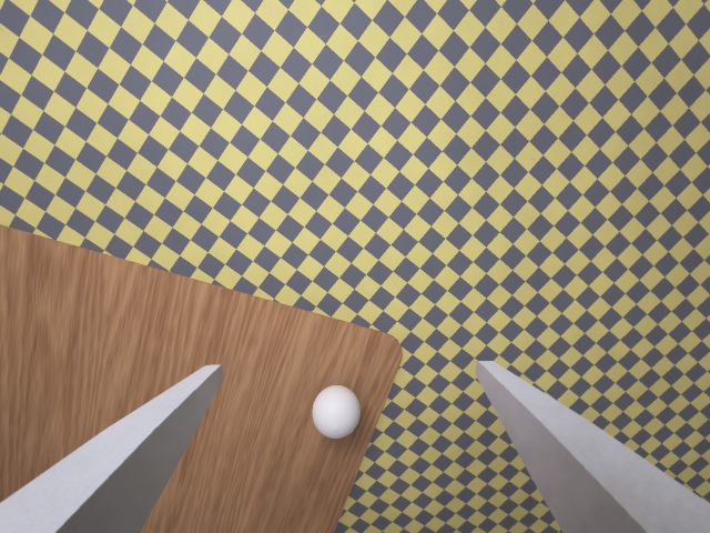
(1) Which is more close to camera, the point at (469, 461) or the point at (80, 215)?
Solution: point at (80, 215)
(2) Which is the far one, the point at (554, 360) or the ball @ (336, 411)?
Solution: point at (554, 360)
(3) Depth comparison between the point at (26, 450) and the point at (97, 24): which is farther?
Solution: point at (26, 450)
